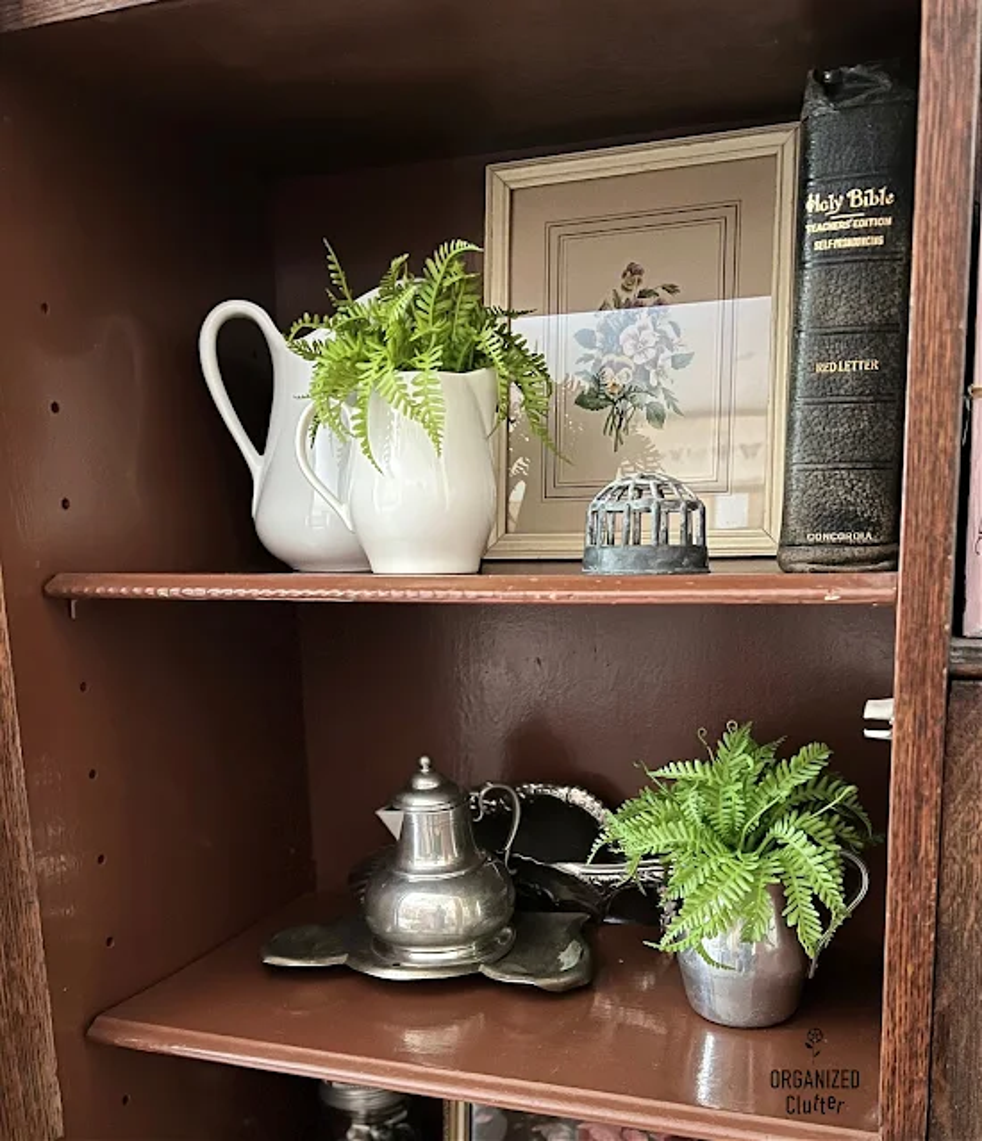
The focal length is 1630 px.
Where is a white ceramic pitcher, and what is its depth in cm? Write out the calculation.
Position in the image: (277, 466)
Edge pixels: (227, 302), (327, 570)
Size in pixels = √((327 - 227)² + (570 - 302)²) = 286 px
Physical size ≈ 15.5 cm
Depth = focal length × physical size / size in pixels = 1630 × 15.5 / 286 = 88.3 cm
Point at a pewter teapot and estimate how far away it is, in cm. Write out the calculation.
Position in the image: (441, 881)
Edge pixels: (429, 759), (440, 966)
Size in pixels = √((440 - 429)² + (966 - 759)²) = 207 px
Physical size ≈ 11.2 cm
Depth = focal length × physical size / size in pixels = 1630 × 11.2 / 207 = 88.2 cm
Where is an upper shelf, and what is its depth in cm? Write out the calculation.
Position in the image: (502, 588)
Edge pixels: (45, 588), (895, 588)
Size in pixels = 895 - 45 = 850 px
Physical size ≈ 38.4 cm
Depth = focal length × physical size / size in pixels = 1630 × 38.4 / 850 = 73.6 cm
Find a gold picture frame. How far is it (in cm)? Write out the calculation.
Position in the image: (727, 325)
Edge pixels: (577, 558), (666, 143)
Size in pixels = √((666 - 577)² + (558 - 143)²) = 424 px
Physical size ≈ 23.4 cm
Depth = focal length × physical size / size in pixels = 1630 × 23.4 / 424 = 90.0 cm
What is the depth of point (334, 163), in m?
0.977
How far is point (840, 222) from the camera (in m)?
0.746
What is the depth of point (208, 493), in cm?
93.9
